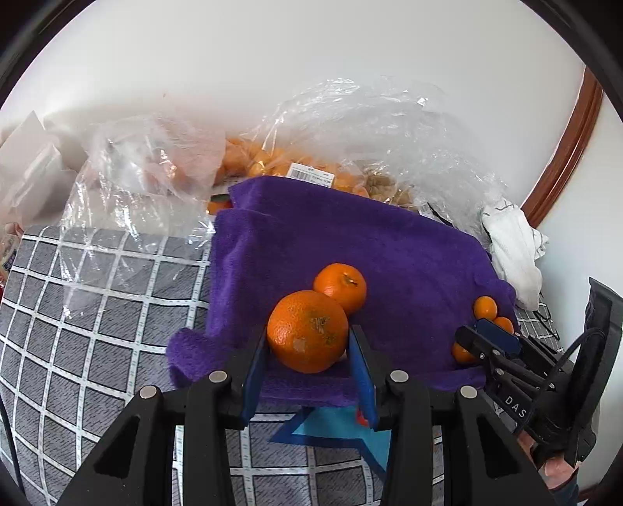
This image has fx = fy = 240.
Question: camera to the spot at pixel (327, 219) distance pls
Report lengths in meters. Answer in JSON.
Answer: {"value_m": 0.262}

Question: What distance is the spot at pixel (292, 266) from the camera at, in meters? Answer in JSON.
Answer: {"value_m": 0.215}

Question: Guess how far the spot at pixel (393, 90) is from the lens. Report lengths in meters. Answer in JSON.
Answer: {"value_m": 0.215}

Question: Between the spot at pixel (333, 176) and the spot at pixel (327, 219), how far is it, in meters? Answer in JSON.
Answer: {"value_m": 0.067}

